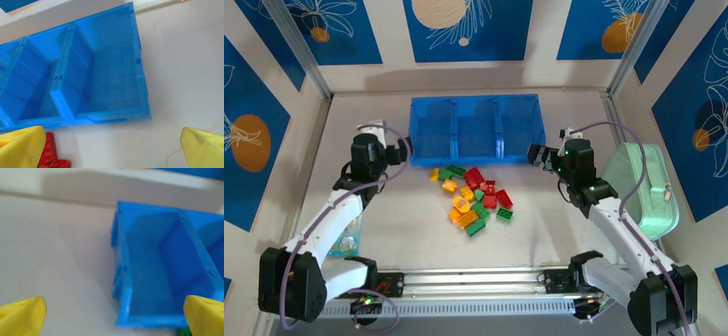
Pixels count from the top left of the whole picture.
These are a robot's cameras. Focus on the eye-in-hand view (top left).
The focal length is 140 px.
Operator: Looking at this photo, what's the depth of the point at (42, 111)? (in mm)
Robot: Around 367 millimeters
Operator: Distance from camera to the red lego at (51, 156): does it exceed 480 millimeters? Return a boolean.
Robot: False
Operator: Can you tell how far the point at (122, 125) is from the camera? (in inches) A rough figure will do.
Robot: Around 11 inches
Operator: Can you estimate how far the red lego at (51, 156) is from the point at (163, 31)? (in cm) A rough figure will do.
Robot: Around 41 centimeters
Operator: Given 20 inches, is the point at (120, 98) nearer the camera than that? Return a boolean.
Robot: True
